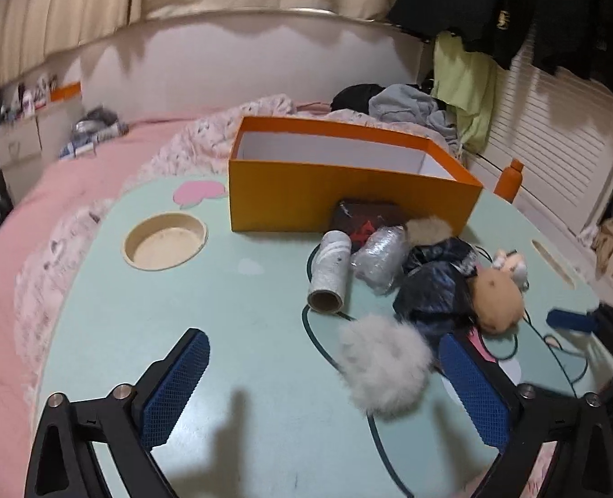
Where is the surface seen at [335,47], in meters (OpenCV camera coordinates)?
(0.127, -1.006, 1.113)

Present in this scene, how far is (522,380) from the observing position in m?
0.14

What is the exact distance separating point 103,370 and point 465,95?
1206mm

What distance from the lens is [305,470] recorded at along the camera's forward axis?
10.3 cm

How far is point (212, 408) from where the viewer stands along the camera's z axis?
123 millimetres

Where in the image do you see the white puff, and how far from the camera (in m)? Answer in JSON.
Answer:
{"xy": [385, 364], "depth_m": 0.124}

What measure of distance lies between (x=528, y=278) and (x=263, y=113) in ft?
3.60

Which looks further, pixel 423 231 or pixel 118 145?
pixel 118 145

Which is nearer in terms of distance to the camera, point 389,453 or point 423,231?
point 389,453

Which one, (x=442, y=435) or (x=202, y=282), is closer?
(x=442, y=435)

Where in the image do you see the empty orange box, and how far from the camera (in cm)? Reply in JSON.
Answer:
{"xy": [347, 181], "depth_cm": 21.1}

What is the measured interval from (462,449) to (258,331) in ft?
0.48

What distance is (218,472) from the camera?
97 mm

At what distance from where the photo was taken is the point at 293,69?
1.17 m

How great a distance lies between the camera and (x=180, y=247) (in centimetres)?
21.8

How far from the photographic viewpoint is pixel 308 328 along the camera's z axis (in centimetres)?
17.1

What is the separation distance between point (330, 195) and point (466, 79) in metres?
1.02

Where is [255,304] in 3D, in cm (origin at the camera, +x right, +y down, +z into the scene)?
(-3.4, 3.7, 18.0)

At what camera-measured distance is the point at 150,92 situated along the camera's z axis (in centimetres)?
108.4
